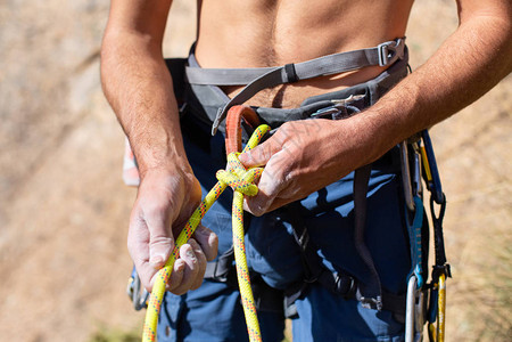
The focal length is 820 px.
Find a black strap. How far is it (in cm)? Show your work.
Pixel: (360, 224)
Endpoints: (357, 169), (372, 308)
Size in pixels = sqrt((372 - 357)**2 + (308 - 169)**2) = 140 px
Real size ~ 18.6 cm
Depth = focal length * real size / size in pixels = 820 * 18.6 / 140 = 108.9 cm
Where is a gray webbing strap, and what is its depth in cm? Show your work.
Pixel: (292, 71)
Endpoints: (190, 82), (404, 50)
Size in pixels = sqrt((404 - 190)**2 + (82 - 50)**2) = 216 px
Real size ~ 28.8 cm
Depth = focal length * real size / size in pixels = 820 * 28.8 / 216 = 109.3 cm
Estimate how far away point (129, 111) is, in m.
1.096
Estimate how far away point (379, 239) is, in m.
1.113
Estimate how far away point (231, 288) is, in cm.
121.1
